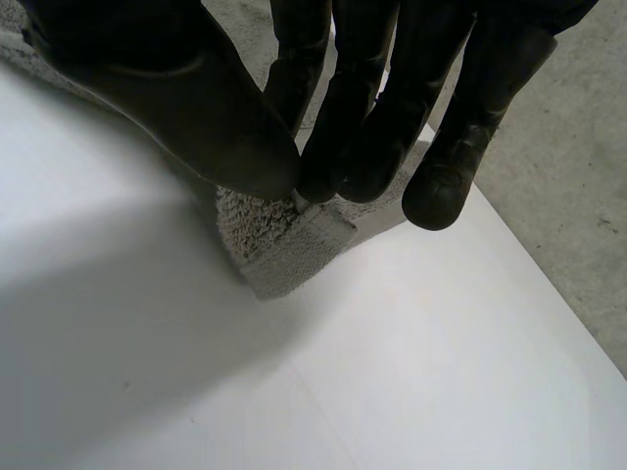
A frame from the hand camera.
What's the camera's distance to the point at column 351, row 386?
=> Relative to the camera, the point at column 351, row 386 sits at a depth of 195 millimeters.
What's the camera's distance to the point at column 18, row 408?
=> Relative to the camera, the point at column 18, row 408 sits at a depth of 106 millimeters.
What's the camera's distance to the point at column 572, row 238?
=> Relative to the camera, the point at column 572, row 238 sits at a depth of 568 millimeters.
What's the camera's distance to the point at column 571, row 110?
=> Relative to the camera, the point at column 571, row 110 sits at a depth of 537 millimeters.
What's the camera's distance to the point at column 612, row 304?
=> Relative to the camera, the point at column 612, row 304 sits at a depth of 558 millimeters.
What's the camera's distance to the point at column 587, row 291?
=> Relative to the camera, the point at column 587, row 291 sits at a depth of 571 millimeters.
